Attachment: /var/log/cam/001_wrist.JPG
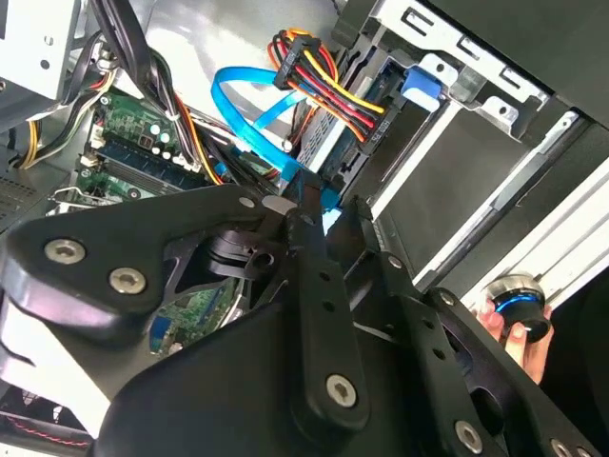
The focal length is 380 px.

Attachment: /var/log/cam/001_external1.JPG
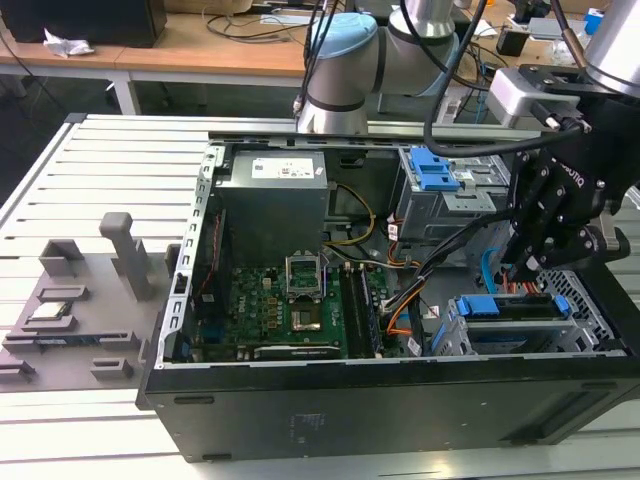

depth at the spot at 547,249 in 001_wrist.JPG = 16.1 inches.
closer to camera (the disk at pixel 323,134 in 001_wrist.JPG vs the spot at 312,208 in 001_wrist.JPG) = The spot at 312,208 in 001_wrist.JPG.
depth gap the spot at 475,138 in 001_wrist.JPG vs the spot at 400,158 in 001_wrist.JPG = 2.3 inches.
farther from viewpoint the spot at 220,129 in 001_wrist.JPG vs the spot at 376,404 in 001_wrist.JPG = The spot at 220,129 in 001_wrist.JPG.
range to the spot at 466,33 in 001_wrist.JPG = 5.4 inches.
